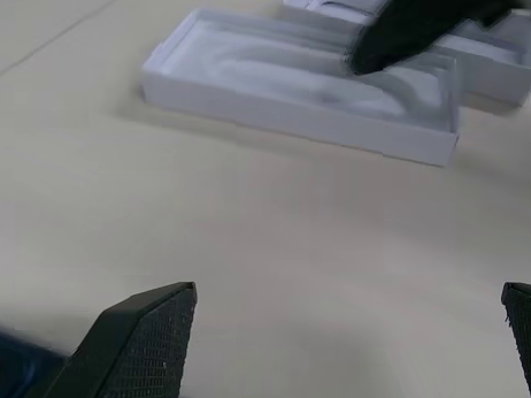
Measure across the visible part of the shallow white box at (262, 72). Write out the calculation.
Actual size: about 16.7 cm
Endpoints: (156, 49), (457, 114)
Size in pixels = sqrt((457 - 156)^2 + (114 - 49)^2) = 308 px
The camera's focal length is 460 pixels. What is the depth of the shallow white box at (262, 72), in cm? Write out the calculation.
Depth = focal length * actual size / size in pixels = 460 * 16.7 / 308 = 24.9 cm
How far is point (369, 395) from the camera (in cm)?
14.3
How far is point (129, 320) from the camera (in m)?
0.072
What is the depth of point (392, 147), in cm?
22.9
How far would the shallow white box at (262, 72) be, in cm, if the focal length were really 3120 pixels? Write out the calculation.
Depth = focal length * actual size / size in pixels = 3120 * 16.7 / 308 = 169.2 cm
